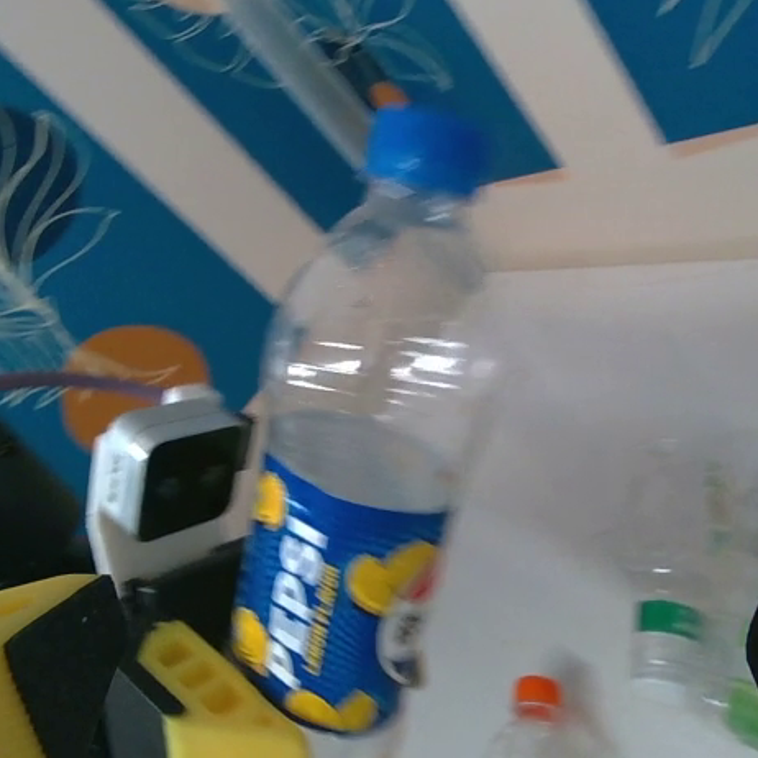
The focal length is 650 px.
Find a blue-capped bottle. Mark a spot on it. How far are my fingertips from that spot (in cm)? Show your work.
Where the fingertips would meet: at (435, 608), depth ≈ 9.4 cm
Blue-capped bottle: at (381, 373), depth ≈ 16.3 cm
Forward = object depth - fingertip depth = 16.3 - 9.4 = 6.9 cm
Right of the fingertips ≈ -1.3 cm
Down from the fingertips ≈ -3.5 cm
Total distance = √(forward² + right² + down²) = √(6.9² + (-1.3)² + (-3.5)²) = 7.8 cm
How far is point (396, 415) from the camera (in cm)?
16.5
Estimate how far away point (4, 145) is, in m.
0.638
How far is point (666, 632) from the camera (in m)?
0.361
